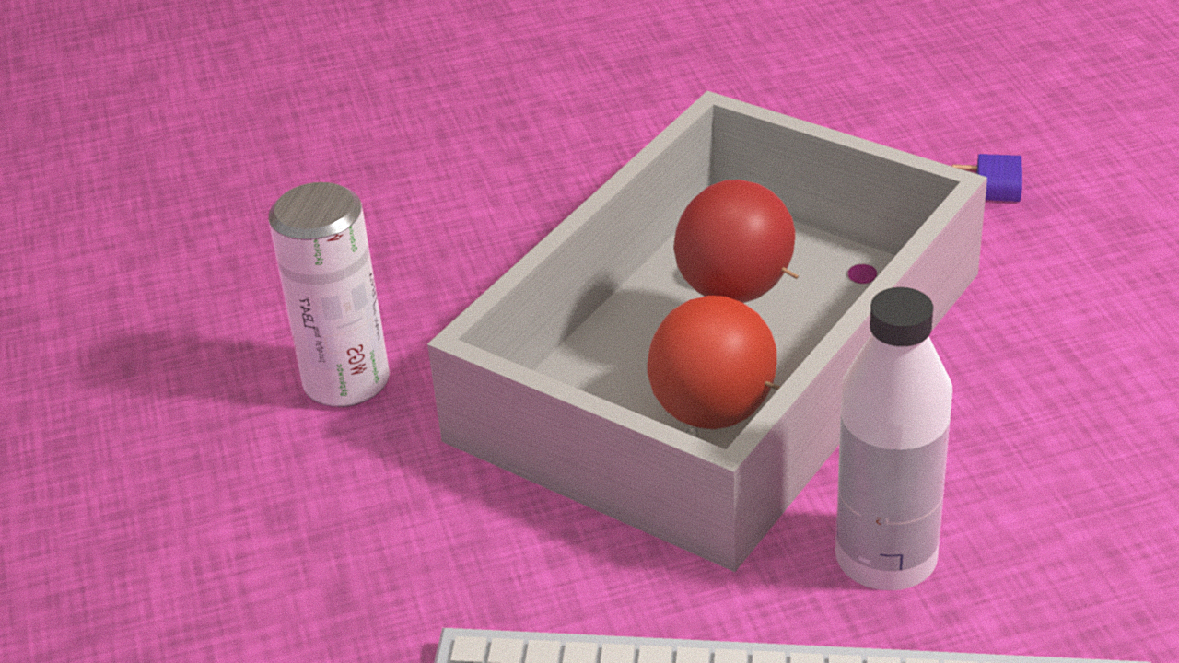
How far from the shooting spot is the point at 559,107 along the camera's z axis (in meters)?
1.372

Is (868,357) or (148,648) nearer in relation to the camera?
(868,357)

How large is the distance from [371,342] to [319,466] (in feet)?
0.260

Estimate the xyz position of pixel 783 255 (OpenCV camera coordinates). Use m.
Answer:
(0.112, -0.044, 1.083)

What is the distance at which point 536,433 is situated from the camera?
104.4 centimetres

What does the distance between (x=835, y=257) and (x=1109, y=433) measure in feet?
0.725

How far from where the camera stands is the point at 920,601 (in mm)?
987

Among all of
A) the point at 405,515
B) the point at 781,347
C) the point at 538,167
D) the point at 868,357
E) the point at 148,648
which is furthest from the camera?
the point at 538,167

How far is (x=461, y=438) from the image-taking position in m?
1.089

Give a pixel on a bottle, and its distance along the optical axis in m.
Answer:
(893, 447), 0.928 m

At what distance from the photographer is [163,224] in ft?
4.226

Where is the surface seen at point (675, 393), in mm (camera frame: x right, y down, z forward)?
(48, 35, 1055)

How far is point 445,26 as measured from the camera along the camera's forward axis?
1.471m

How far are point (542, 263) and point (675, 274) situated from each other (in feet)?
0.420

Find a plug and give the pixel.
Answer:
(999, 176)

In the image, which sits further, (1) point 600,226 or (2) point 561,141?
(2) point 561,141

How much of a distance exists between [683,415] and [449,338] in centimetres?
14.0

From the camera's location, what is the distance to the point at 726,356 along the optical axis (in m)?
1.044

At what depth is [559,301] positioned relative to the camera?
1.142 metres
